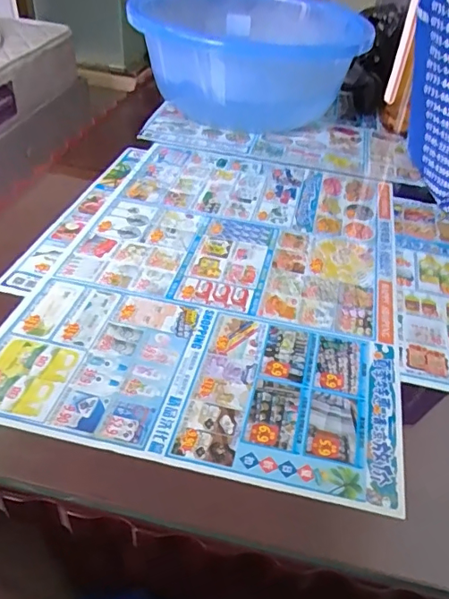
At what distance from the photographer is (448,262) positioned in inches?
19.72

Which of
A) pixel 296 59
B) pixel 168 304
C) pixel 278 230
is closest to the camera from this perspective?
pixel 168 304

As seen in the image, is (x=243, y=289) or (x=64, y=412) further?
(x=243, y=289)

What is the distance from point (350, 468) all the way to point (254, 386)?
0.281ft

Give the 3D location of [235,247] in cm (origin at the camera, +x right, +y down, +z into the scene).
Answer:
(1.1, -4.8, 49.7)

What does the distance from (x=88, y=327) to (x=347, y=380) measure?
0.20 metres

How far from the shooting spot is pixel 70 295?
0.42 m

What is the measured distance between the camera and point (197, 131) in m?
0.72

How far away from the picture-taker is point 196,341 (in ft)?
1.27

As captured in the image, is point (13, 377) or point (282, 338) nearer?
point (13, 377)

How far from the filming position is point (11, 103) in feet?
6.96

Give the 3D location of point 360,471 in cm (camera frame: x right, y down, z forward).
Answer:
(8.3, 10.5, 30.8)

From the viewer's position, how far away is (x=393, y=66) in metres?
0.71

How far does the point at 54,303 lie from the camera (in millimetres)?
412

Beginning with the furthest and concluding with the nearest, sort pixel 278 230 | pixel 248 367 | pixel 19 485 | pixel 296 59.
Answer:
pixel 296 59 > pixel 278 230 > pixel 248 367 > pixel 19 485

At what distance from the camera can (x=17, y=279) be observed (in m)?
0.43

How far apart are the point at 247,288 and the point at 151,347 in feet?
0.35

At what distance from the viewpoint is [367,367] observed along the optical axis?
37.9cm

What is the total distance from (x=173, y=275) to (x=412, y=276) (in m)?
0.22

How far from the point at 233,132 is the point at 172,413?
1.603ft

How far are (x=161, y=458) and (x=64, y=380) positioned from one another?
93mm

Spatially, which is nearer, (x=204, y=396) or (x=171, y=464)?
(x=171, y=464)

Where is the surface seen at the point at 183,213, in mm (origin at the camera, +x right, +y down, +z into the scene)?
(-41, -86, 536)
